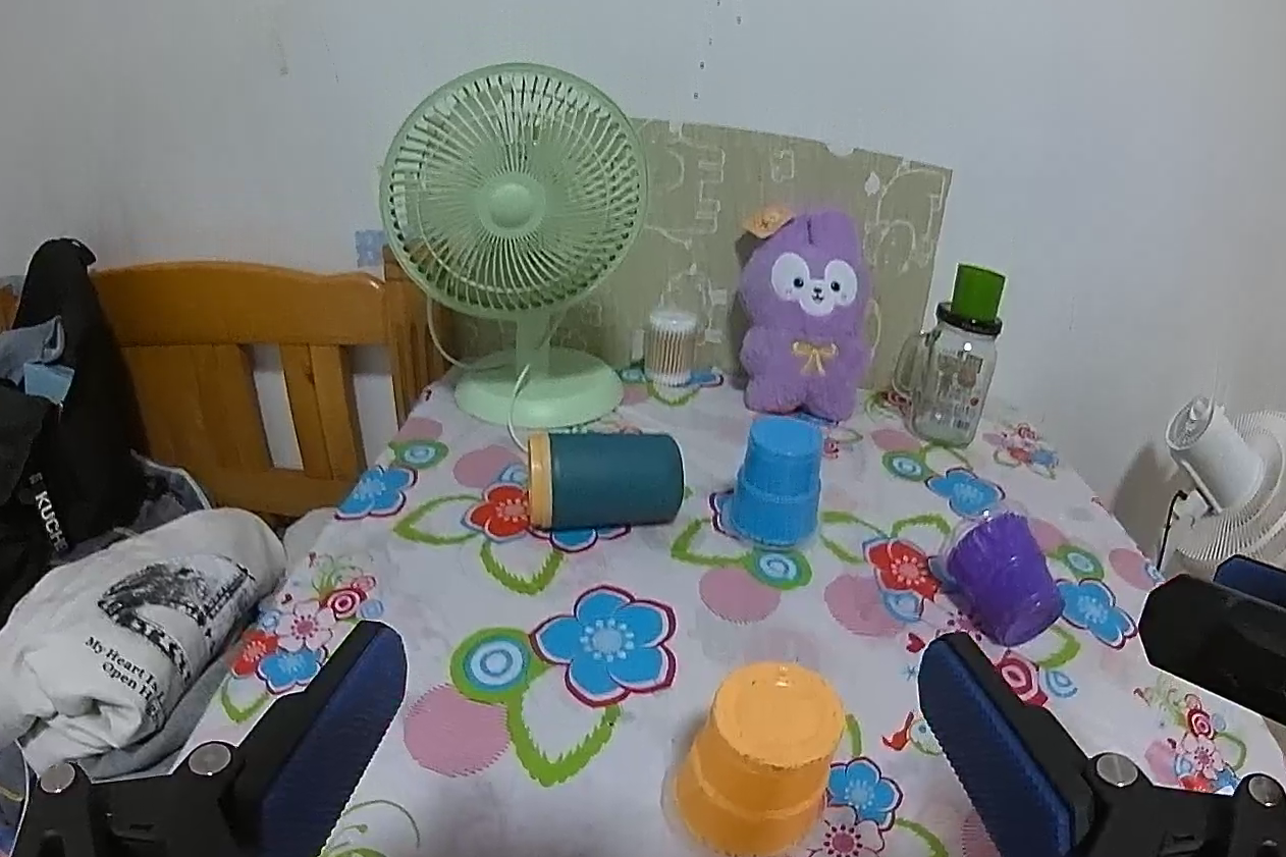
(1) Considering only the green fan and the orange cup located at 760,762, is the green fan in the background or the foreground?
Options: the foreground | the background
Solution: the background
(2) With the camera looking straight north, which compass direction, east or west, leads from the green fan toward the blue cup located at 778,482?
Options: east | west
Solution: east
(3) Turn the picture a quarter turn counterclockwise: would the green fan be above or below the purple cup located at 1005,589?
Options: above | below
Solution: below
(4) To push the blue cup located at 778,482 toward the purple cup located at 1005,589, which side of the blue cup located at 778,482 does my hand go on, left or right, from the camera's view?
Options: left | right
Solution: left
